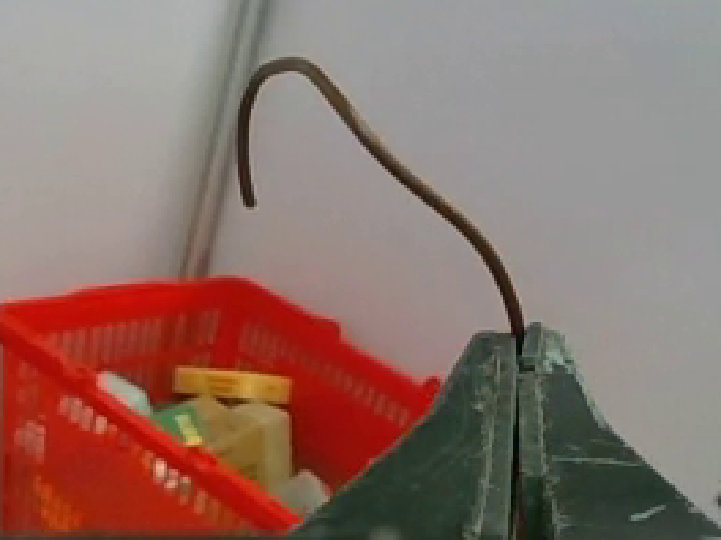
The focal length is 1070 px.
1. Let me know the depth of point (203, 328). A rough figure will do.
~1.2m
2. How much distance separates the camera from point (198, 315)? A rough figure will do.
~1.2m
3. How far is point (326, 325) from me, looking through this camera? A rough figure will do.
~1.2m
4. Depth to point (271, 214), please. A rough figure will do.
~1.2m
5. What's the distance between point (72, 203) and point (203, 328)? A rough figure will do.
~0.2m
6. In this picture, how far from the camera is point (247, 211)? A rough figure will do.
~1.2m
